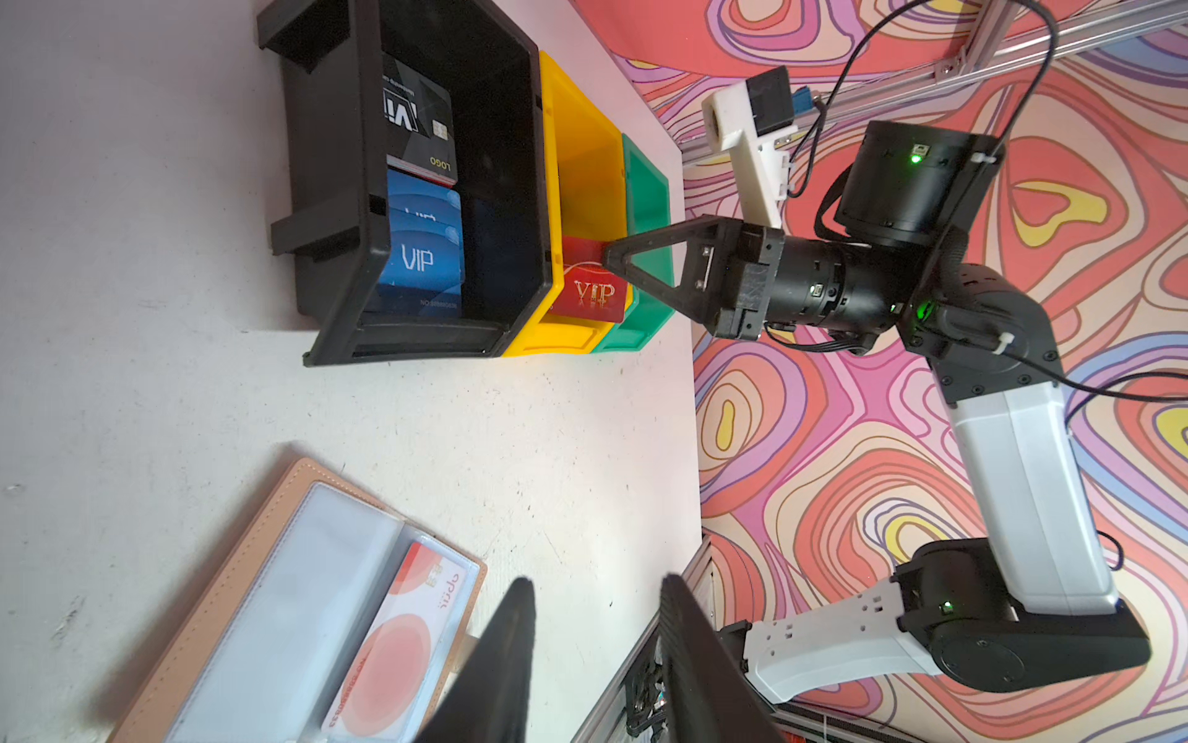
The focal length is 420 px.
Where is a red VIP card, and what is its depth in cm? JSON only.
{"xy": [591, 293], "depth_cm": 31.3}
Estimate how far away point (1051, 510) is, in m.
0.286
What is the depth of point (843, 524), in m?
0.730
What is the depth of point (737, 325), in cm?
26.1
